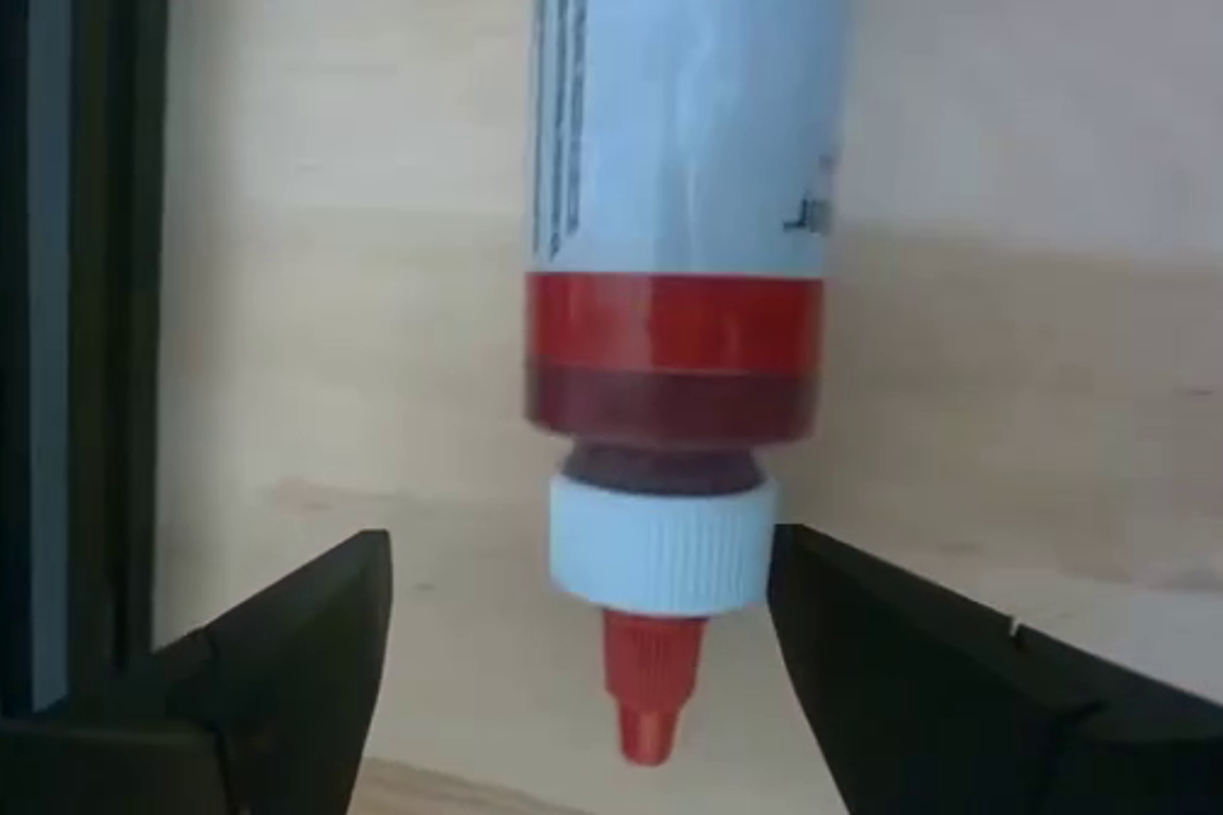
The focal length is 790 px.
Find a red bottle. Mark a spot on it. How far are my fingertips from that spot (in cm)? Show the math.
Where the fingertips would meet: pixel (589, 562), depth ~ 11.0 cm
Red bottle: pixel (687, 100), depth ~ 8.0 cm
Forward = object depth - fingertip depth = 8.0 - 11.0 = -3.0 cm
Right of the fingertips ~ 0.7 cm
Down from the fingertips ~ -5.2 cm
Total distance = sqrt(forward**2 + right**2 + down**2) = sqrt((-3.0)**2 + 0.7**2 + (-5.2)**2) = 6.0 cm
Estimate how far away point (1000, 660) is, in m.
0.067
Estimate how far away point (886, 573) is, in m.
0.088
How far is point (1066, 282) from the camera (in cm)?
10.6
